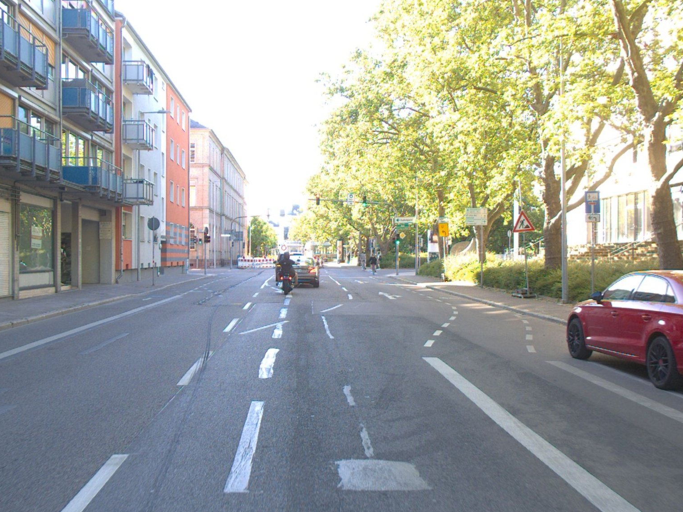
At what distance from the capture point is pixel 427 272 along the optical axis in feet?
161

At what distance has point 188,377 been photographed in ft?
29.8

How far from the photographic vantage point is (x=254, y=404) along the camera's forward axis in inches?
296

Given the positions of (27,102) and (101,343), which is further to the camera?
(27,102)

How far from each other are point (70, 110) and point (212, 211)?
165 ft

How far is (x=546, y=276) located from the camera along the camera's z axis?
86.2 ft

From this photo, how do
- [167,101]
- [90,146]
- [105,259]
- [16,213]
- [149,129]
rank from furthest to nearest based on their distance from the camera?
[167,101]
[149,129]
[105,259]
[90,146]
[16,213]

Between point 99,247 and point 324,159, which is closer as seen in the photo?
point 99,247

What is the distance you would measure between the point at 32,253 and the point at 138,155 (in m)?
13.5

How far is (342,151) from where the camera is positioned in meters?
42.8

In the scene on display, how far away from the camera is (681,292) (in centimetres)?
913

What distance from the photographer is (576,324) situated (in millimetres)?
11883

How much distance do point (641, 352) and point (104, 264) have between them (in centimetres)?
2861

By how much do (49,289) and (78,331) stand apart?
11.5 metres

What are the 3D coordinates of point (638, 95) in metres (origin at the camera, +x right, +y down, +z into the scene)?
(7.55, -3.89, 18.78)

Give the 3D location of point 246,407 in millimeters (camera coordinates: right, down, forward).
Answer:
(-962, 1459, 7290)

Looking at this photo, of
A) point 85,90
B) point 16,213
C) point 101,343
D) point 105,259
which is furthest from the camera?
point 105,259

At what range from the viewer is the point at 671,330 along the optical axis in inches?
354

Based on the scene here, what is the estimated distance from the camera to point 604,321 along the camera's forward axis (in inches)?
428

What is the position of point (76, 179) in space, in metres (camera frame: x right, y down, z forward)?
(-9.78, -2.69, 26.42)

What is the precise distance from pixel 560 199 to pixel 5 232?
63.1ft

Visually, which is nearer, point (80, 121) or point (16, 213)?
point (16, 213)

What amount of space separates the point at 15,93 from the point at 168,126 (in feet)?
84.4
